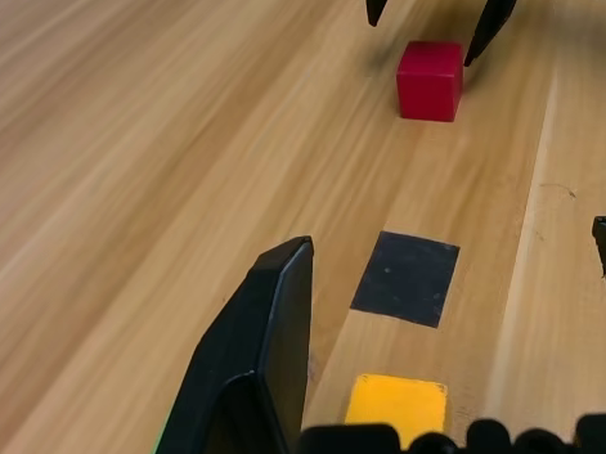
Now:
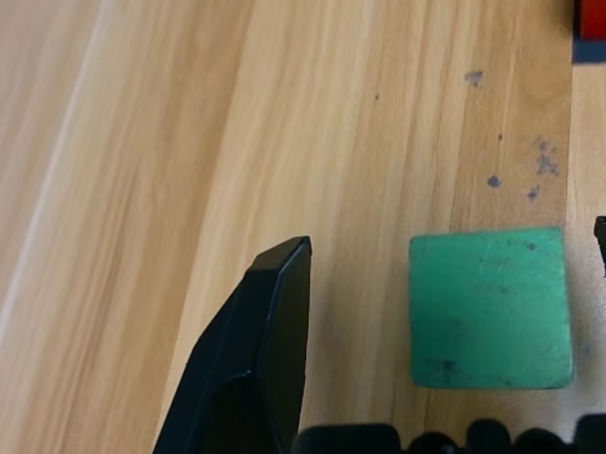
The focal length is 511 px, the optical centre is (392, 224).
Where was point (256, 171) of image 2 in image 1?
[114, 321]
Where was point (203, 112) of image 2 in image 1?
[97, 269]
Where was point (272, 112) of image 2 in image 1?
[143, 281]
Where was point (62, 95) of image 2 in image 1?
[1, 232]
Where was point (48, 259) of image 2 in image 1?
out of view
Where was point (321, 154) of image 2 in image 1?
[163, 319]
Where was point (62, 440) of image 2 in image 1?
out of view
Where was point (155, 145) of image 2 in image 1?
[50, 285]
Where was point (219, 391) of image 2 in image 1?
on the gripper
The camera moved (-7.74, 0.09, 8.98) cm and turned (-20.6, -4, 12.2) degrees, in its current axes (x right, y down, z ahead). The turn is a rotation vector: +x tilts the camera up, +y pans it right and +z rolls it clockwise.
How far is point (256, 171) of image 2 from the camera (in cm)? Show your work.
Same point in image 1: (114, 321)
Lens distortion: small
Corrected for the turn = (114, 321) rotated by (20.6, 4, -12.2) degrees = (170, 187)
Disparity in x = 170 - 256 = -86 px
Pixels from centre = 170 - 392 = -222 px
Depth = (focal length * move right - pixels from centre * move ahead) / disparity = (511 * (-7.74) - (-222) * 8.98) / (-86) = (-3955.14 - (-1993.56)) / (-86) = -1961.58 / (-86) = 22.8 cm
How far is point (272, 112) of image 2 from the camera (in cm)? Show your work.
Same point in image 1: (143, 281)
Lens distortion: small
Corrected for the turn = (143, 281) rotated by (20.6, 4, -12.2) degrees = (182, 144)
Disparity in x = 182 - 272 = -90 px
Pixels from centre = 182 - 392 = -210 px
Depth = (focal length * move right - pixels from centre * move ahead) / disparity = (511 * (-7.74) - (-210) * 8.98) / (-90) = (-3955.14 - (-1885.8)) / (-90) = -2069.34 / (-90) = 23.0 cm
